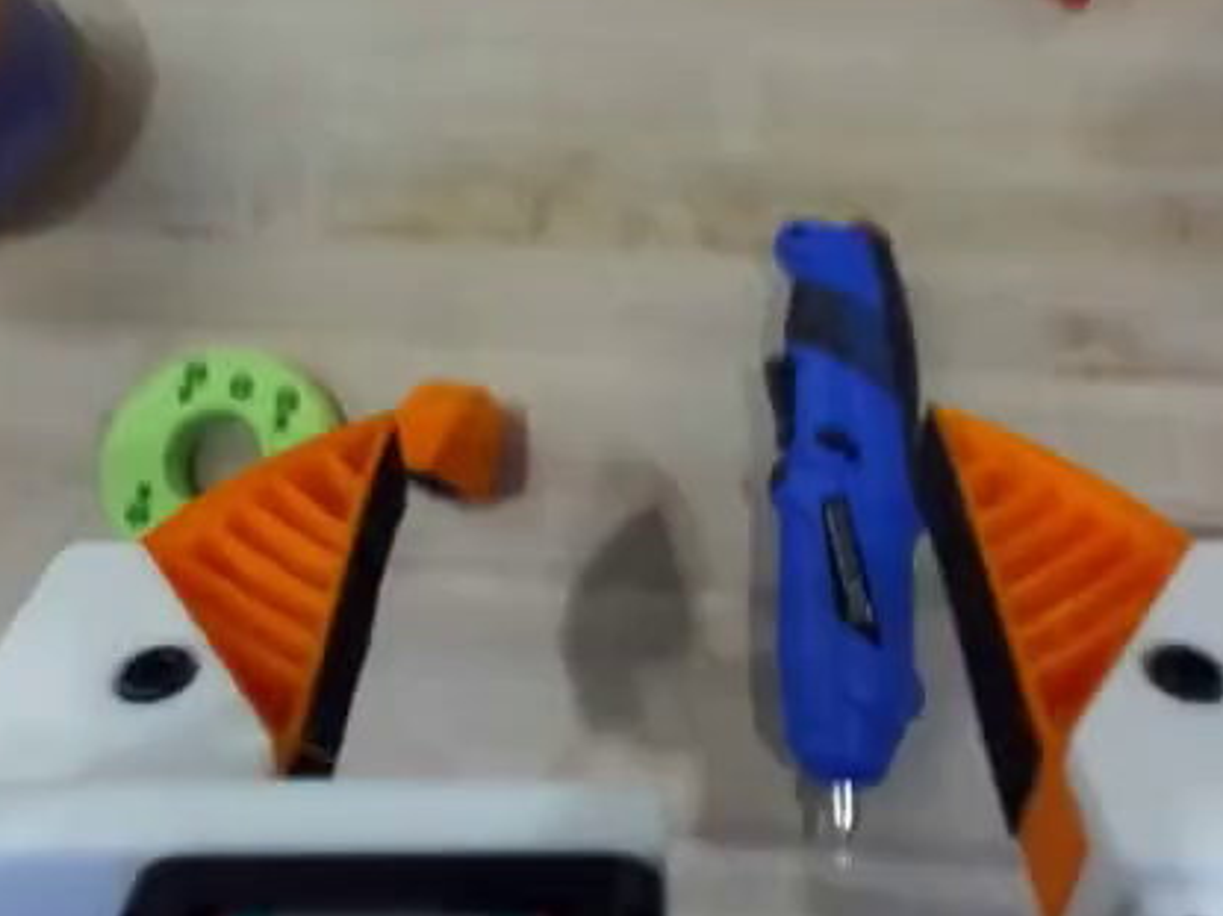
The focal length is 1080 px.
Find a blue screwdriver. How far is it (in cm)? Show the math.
Pixel: (844, 369)
Endpoints: (834, 226), (858, 794)
Span in the image = √((858 - 834)² + (794 - 226)²) = 569 px
Physical span ≈ 19.8 cm
Distance from the camera = focal length · physical span / span in the image = 1080 · 19.8 / 569 = 37.6 cm
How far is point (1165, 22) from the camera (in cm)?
45.5
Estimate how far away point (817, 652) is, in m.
0.353
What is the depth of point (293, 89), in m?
0.469
